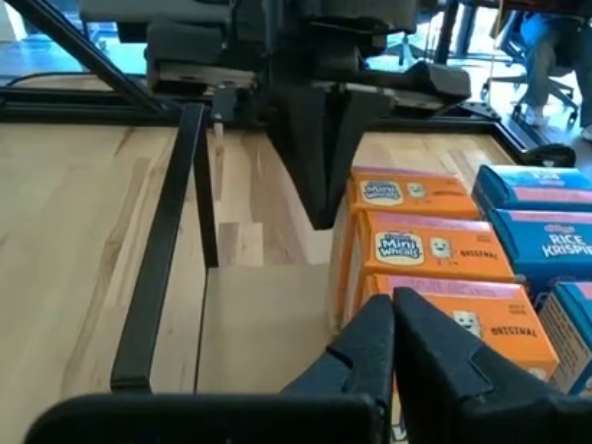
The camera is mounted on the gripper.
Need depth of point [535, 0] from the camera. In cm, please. Around 212.0 cm.
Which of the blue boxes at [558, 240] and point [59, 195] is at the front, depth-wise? The blue boxes at [558, 240].
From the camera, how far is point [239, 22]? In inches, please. Around 10.0 in.
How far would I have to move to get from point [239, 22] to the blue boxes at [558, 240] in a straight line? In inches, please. Around 7.9 in.
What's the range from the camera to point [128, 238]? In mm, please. Around 478 mm.
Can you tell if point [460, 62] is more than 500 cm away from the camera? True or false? False.
